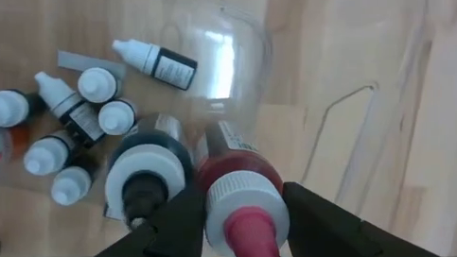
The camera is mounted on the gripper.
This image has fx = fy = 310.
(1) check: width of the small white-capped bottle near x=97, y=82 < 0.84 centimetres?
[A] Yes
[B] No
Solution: B
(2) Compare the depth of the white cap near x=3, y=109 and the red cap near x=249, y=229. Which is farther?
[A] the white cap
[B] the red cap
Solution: A
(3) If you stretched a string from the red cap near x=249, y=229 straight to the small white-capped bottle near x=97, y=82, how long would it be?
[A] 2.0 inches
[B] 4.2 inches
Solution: B
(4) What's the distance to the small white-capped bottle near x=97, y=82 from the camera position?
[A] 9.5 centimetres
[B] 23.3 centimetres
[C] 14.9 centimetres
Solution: C
